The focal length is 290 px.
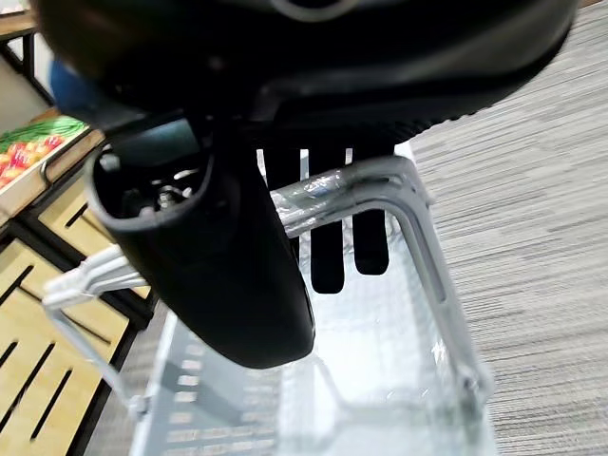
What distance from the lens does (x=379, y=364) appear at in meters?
0.350

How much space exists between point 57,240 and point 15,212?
5.21 inches

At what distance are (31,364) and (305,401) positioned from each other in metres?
0.897

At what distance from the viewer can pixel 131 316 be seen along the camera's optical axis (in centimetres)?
108.6

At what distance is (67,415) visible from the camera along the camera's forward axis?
81.9cm

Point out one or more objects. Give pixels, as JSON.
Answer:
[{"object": "handle", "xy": [365, 184]}]

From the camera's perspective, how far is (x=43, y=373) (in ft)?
2.629

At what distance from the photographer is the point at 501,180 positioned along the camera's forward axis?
1.019m

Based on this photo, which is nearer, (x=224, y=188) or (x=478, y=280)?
(x=224, y=188)

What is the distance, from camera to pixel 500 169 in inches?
41.83

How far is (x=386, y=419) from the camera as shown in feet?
0.982

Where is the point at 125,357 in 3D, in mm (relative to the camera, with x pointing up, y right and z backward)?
(-434, -638, -1033)

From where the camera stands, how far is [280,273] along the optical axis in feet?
0.254

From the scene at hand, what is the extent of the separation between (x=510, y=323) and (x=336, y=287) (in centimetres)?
74.2

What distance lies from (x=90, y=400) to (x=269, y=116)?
1180 millimetres

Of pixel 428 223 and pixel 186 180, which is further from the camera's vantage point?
pixel 428 223

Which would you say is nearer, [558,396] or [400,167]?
[400,167]

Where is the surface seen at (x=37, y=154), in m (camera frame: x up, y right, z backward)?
(0.289, -0.925, -0.992)
